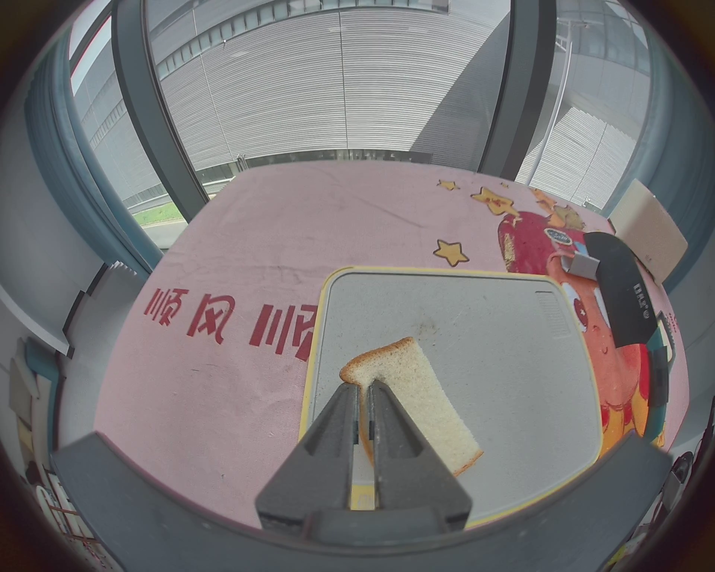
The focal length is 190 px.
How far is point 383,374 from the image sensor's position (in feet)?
0.27

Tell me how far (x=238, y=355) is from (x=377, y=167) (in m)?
0.34

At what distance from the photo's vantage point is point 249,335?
0.476 feet

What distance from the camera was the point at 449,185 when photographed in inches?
10.94

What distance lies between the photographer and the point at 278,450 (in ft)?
0.32

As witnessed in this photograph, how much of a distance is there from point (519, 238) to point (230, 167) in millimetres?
1114

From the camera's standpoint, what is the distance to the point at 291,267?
18.5 cm

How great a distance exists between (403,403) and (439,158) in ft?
2.69

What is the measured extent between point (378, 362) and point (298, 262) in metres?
0.14

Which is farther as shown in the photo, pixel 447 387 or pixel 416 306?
pixel 416 306

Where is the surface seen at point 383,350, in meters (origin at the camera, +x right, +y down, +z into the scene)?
(0.013, 0.031, 0.090)

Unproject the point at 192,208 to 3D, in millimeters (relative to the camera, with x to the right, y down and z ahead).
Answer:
(-910, -430, 832)

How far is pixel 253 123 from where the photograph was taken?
576 millimetres

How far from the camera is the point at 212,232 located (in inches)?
9.04

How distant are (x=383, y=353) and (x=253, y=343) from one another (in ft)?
0.36

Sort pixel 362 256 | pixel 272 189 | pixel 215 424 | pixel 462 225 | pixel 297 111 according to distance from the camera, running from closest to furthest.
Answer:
pixel 215 424
pixel 362 256
pixel 462 225
pixel 272 189
pixel 297 111

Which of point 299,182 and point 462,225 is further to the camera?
point 299,182

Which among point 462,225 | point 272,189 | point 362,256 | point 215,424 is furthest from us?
point 272,189

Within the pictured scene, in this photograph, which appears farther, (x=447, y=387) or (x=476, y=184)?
(x=476, y=184)

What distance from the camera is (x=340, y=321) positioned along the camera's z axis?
0.485 feet

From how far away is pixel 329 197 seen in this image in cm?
25.7

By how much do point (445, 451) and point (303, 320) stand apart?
12.9 cm

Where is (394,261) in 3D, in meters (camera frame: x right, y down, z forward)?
(0.036, -0.024, 0.184)
